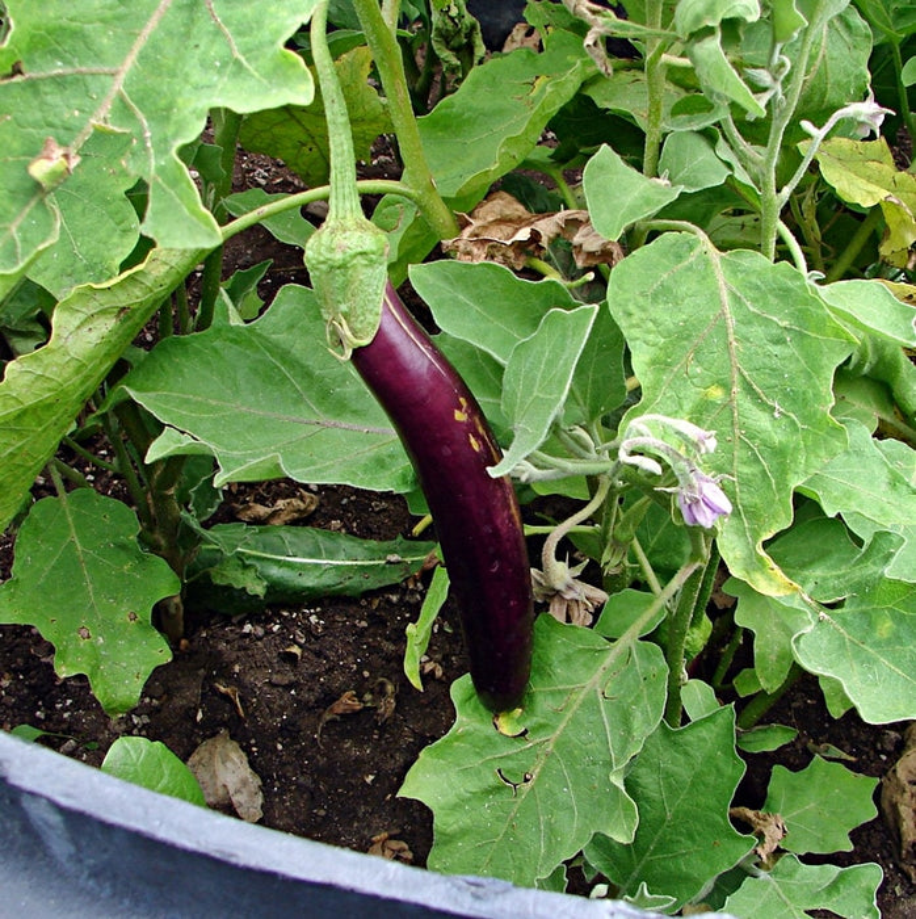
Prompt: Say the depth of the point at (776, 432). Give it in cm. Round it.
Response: 72cm from the camera.

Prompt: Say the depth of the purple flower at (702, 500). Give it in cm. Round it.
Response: 68cm from the camera.

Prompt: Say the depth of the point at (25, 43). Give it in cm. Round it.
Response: 63cm from the camera.

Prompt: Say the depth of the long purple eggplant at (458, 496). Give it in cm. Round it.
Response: 74cm from the camera.

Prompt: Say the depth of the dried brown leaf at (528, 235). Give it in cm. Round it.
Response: 87cm from the camera.

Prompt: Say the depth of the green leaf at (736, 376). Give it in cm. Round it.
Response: 73cm from the camera.

